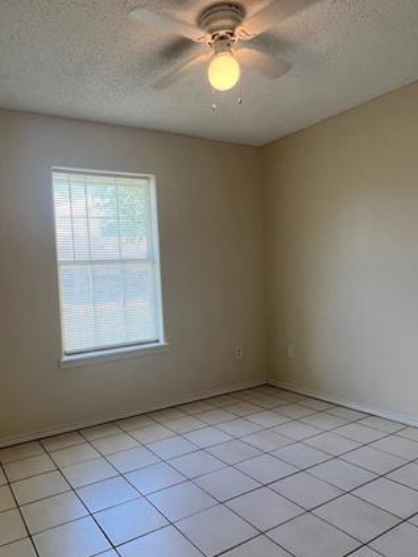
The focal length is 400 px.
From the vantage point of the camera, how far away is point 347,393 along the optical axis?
3600 millimetres

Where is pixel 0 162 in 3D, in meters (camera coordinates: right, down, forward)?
(-1.54, -0.84, 2.83)

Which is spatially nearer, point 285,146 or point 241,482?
point 241,482

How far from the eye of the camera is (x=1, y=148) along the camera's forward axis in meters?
2.84

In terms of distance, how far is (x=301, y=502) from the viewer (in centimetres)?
210

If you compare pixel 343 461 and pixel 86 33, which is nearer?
pixel 86 33

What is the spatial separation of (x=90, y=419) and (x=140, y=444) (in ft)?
1.97

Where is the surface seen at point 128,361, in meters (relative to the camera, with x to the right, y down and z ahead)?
(-0.72, 0.74, 3.38)

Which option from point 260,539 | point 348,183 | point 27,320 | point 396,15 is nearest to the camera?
point 260,539

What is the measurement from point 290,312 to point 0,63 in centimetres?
315

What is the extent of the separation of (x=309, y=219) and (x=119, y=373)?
88.4 inches

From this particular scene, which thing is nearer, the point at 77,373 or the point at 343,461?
the point at 343,461

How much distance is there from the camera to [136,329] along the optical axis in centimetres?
350

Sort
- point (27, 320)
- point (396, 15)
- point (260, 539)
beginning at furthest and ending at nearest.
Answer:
point (27, 320), point (396, 15), point (260, 539)

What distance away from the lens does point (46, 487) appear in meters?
2.20

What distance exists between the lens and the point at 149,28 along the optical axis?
2.09 metres

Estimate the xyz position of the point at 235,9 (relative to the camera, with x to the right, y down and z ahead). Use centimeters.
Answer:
(10, -123, 196)

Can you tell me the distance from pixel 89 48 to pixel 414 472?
10.1 ft

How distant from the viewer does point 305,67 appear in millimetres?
2703

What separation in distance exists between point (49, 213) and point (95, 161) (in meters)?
0.60

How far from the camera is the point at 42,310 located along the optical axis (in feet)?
9.75

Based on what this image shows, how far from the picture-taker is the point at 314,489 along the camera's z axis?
7.33ft

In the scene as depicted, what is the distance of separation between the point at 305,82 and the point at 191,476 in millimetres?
2712
